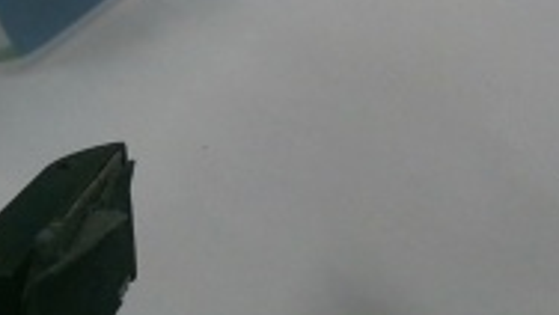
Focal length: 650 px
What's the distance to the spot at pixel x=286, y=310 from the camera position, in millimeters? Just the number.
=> 149
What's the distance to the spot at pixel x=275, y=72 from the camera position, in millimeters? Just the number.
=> 187
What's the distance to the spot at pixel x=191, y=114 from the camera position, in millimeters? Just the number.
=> 181
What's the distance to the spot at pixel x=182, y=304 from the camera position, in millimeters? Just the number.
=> 151
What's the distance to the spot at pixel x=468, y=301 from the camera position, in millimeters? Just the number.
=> 148
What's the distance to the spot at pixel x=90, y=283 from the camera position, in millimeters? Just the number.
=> 79
